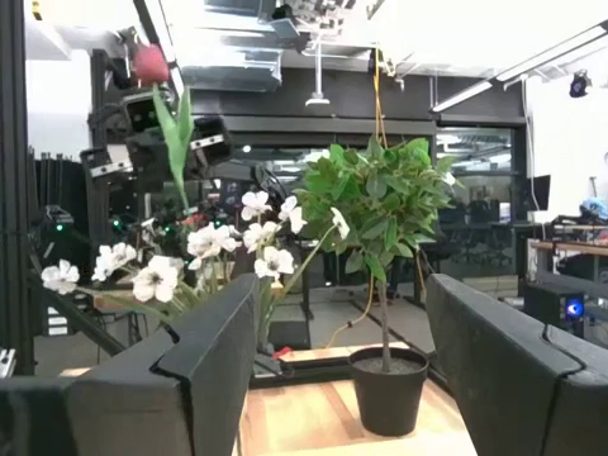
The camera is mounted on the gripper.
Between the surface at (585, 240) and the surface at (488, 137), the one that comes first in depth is the surface at (585, 240).
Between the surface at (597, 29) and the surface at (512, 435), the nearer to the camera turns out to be the surface at (512, 435).
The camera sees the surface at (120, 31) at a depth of 3.7 metres.
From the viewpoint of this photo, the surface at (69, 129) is 3.8 metres away.
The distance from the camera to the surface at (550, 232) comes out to 3.8 metres.
